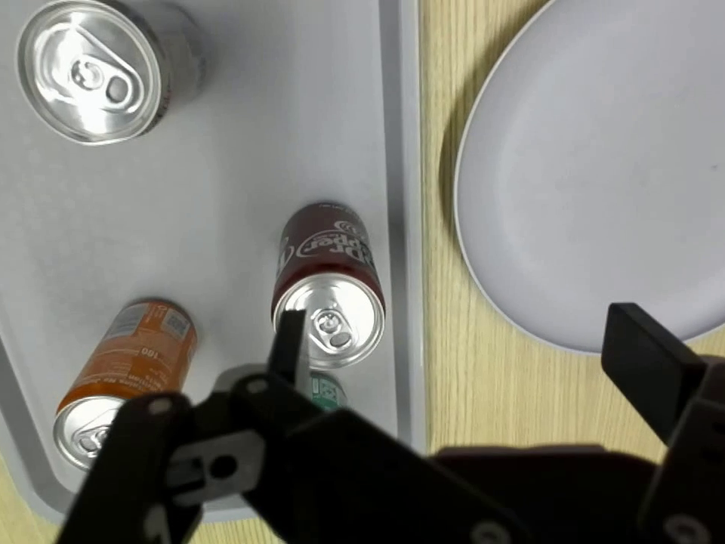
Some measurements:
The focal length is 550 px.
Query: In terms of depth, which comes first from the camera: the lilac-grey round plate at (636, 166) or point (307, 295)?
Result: Point (307, 295).
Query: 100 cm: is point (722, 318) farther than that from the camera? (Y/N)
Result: N.
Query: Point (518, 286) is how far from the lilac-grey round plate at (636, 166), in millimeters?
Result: Around 107 mm.
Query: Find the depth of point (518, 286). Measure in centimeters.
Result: Around 38.6 cm.
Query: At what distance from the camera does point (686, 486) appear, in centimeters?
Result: Around 7.7 cm.
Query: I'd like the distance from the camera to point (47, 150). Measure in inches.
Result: Around 12.6 in.
